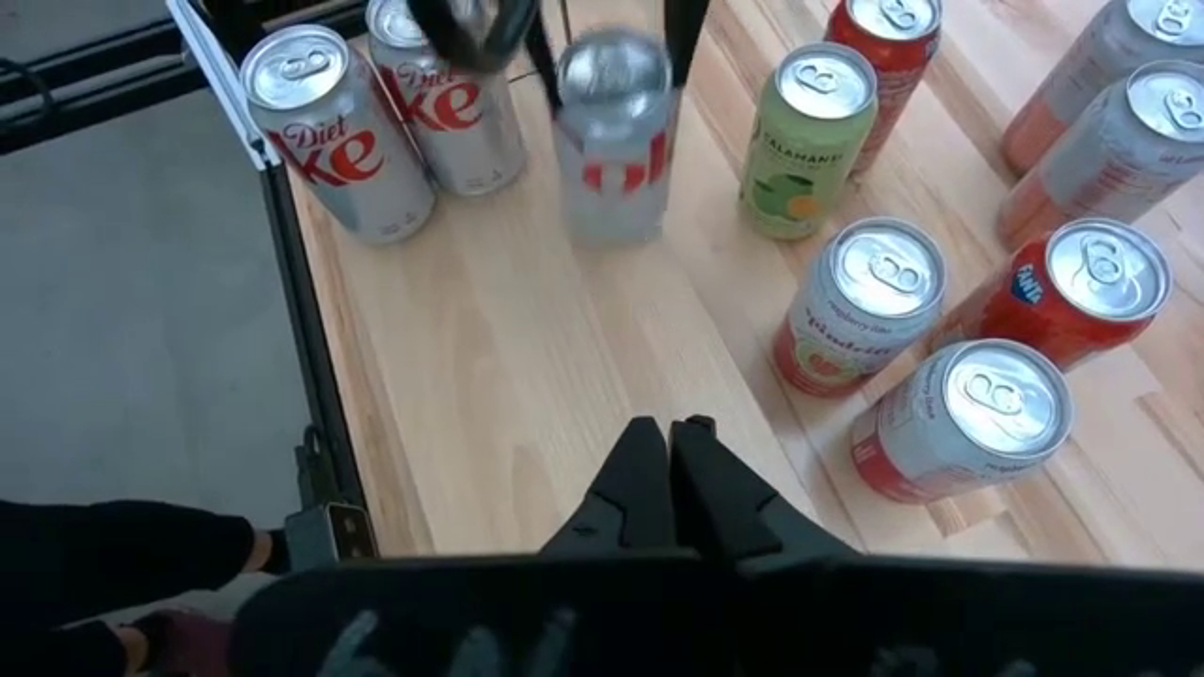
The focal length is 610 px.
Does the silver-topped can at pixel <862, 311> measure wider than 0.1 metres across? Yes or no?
no
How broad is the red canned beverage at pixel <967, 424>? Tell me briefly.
The red canned beverage at pixel <967, 424>: about 0.067 metres.
